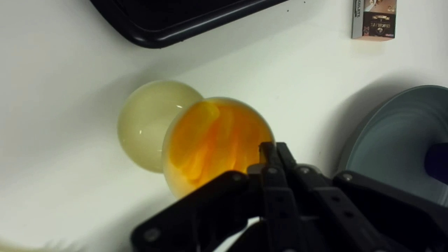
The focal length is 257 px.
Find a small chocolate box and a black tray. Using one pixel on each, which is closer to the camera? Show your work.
Small chocolate box: pixel (380, 21), depth ≈ 30.4 cm
Black tray: pixel (196, 22), depth ≈ 22.4 cm
Comparison: 22.4 < 30.4
Closer: black tray
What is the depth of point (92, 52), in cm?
23.4
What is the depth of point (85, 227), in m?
0.251
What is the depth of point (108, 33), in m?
0.236
